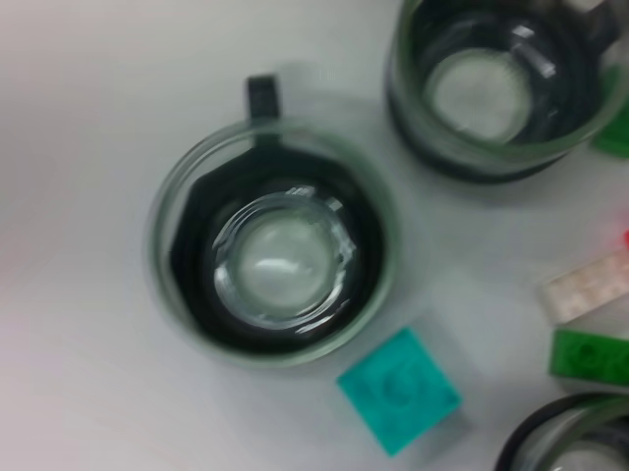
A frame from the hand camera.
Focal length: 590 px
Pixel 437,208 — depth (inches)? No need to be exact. 9 inches.
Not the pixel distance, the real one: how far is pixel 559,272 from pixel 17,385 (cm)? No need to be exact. 21 centimeters.
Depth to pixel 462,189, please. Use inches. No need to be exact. 9 inches.
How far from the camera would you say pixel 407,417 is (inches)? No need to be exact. 8 inches.
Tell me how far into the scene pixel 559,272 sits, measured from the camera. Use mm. 228 millimeters.
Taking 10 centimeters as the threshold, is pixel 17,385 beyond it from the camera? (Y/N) Y.
